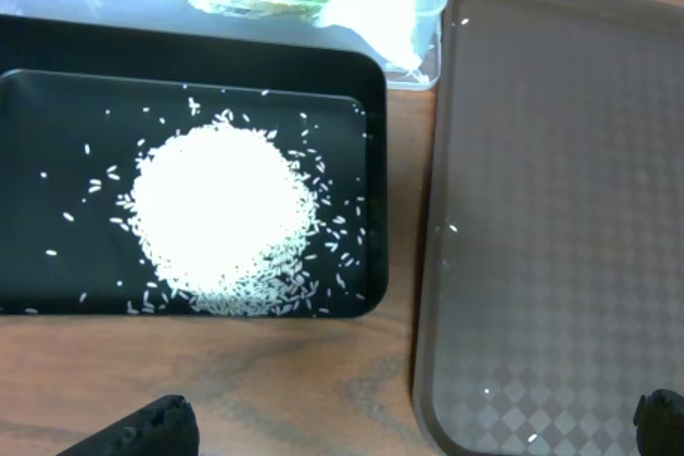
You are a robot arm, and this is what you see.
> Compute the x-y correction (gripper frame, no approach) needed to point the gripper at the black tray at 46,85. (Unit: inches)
left 9.8, up 1.1
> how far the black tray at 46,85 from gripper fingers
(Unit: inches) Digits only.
14.5
